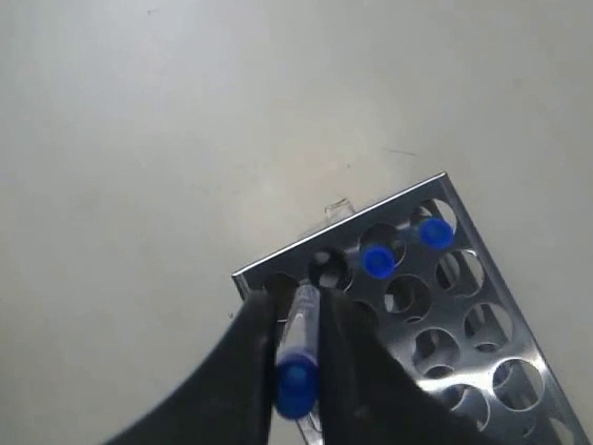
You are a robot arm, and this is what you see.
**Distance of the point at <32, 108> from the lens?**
approximately 13.1 in

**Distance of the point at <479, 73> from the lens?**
approximately 12.8 in

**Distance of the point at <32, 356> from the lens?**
approximately 12.6 in

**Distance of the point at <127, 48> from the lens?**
approximately 13.2 in

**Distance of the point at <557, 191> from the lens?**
approximately 12.5 in

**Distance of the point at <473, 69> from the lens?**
approximately 12.8 in

